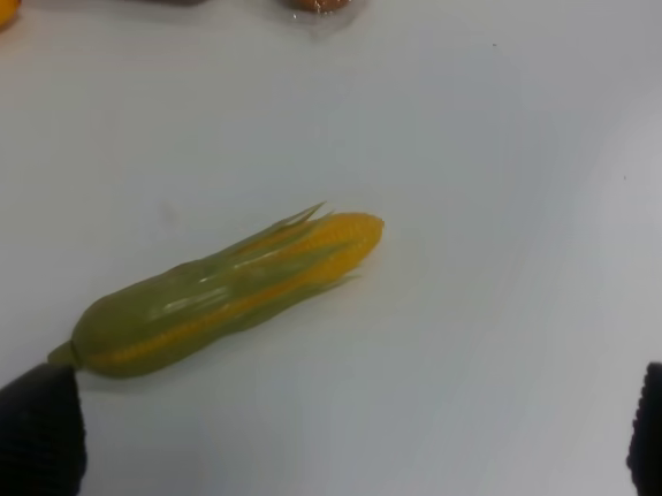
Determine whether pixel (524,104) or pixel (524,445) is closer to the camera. pixel (524,445)
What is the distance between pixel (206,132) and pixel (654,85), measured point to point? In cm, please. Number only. 33.5
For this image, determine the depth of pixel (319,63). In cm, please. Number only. 52.6
